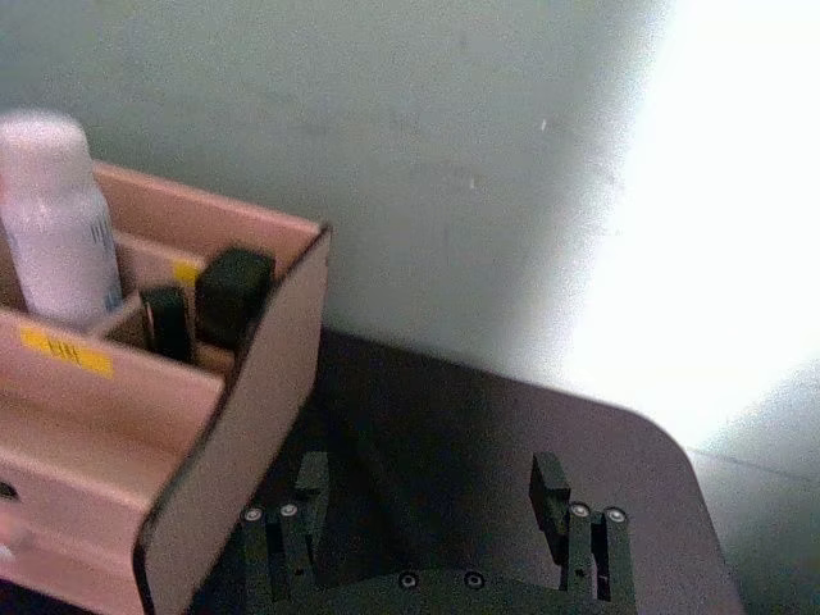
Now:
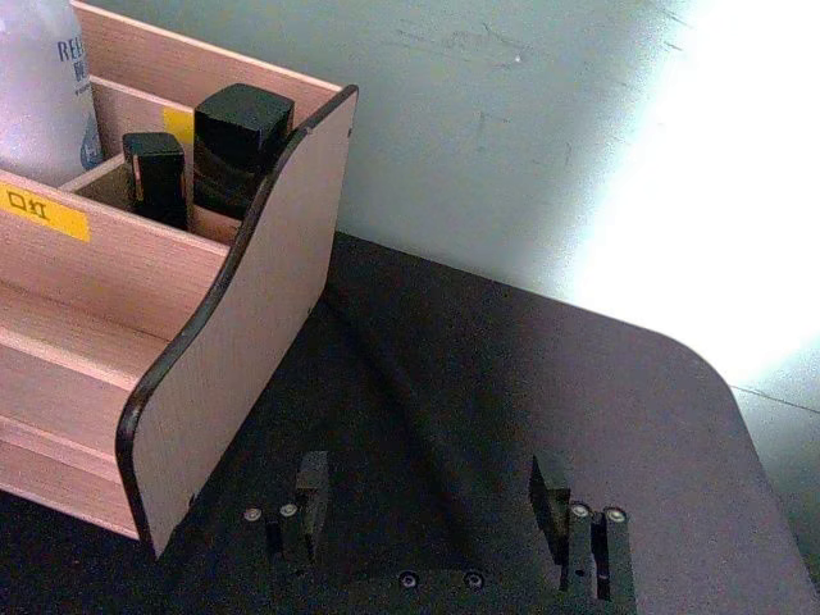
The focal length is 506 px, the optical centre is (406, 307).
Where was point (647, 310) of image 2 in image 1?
[613, 386]
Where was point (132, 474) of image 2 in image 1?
[145, 580]
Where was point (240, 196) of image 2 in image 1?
[233, 334]
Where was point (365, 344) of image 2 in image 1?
[350, 437]
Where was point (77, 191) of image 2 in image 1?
[103, 336]
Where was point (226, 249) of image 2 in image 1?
[221, 381]
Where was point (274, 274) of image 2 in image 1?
[264, 392]
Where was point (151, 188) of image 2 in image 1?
[162, 331]
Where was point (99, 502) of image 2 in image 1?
[116, 598]
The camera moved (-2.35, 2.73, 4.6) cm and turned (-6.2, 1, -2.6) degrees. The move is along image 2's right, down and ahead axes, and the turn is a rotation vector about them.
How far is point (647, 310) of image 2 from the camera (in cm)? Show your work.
In image 1: (613, 386)
Lens distortion: small
Corrected for the turn = (613, 386) rotated by (6.2, -1, 2.6) degrees = (598, 339)
Shift in x = 598 - 647 = -49 px
Pixels from centre = 598 - 406 = 192 px
Depth = (focal length * move right - pixels from centre * move ahead) / shift = (506 * (-2.35) - 192 * 4.6) / (-49) = (-1189.1 - 883.2) / (-49) = -2072.3 / (-49) = 42.3 cm
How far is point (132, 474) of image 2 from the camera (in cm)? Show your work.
In image 1: (145, 580)
Lens distortion: small
Corrected for the turn = (145, 580) rotated by (6.2, -1, 2.6) degrees = (136, 504)
Shift in y = 504 - 474 = 30 px
Pixels from centre = 504 - 307 = 197 px
Depth = (focal length * move down - pixels from centre * move ahead) / shift = (506 * 2.73 - 197 * 4.6) / 30 = (1381.38 - 906.2) / 30 = 475.18 / 30 = 15.8 cm
